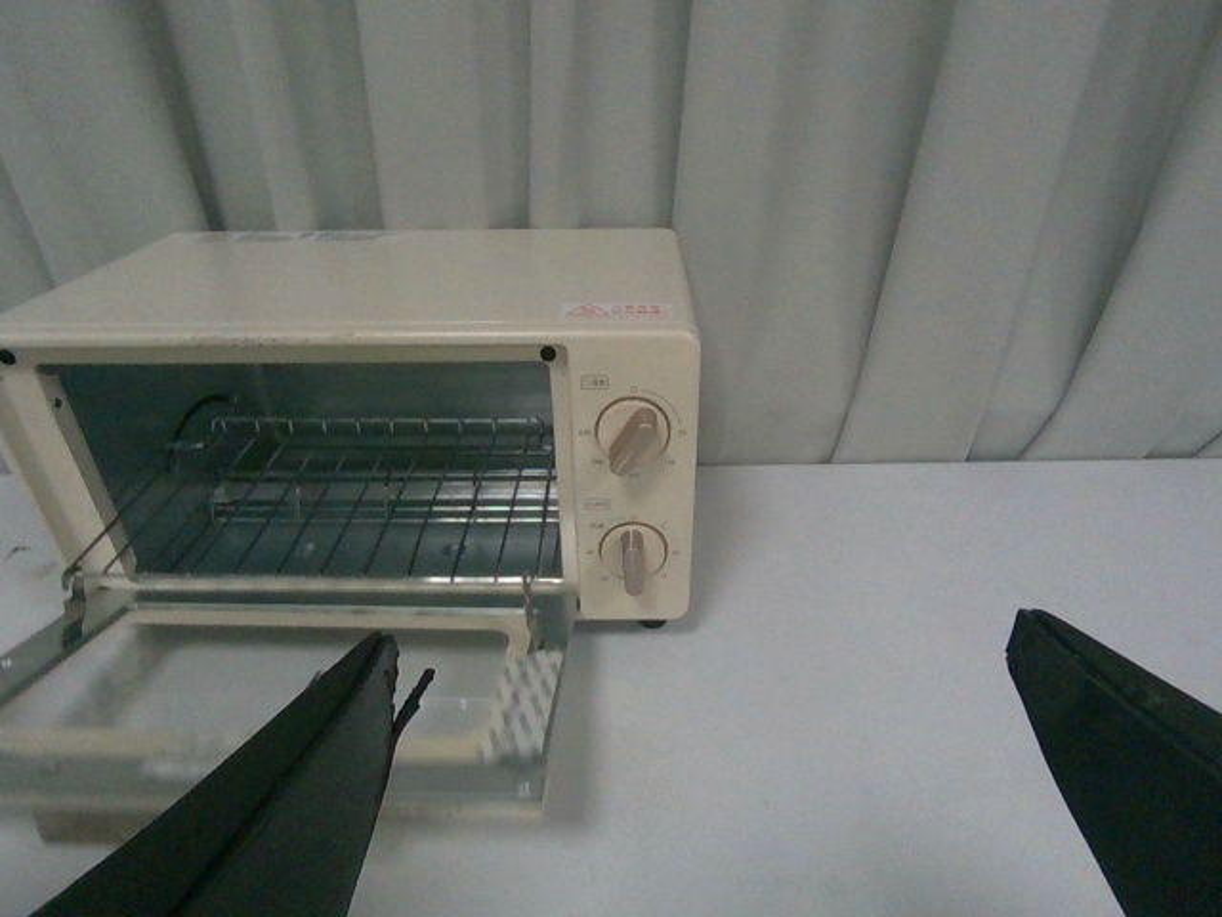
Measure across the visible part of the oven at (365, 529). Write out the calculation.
True span ≈ 34.9 cm
Endpoints: (49, 532), (689, 526)
Span in pixels = √((689 - 49)² + (532 - 526)²) = 640 px
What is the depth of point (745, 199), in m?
0.511
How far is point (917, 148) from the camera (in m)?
0.504
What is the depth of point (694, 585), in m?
0.515
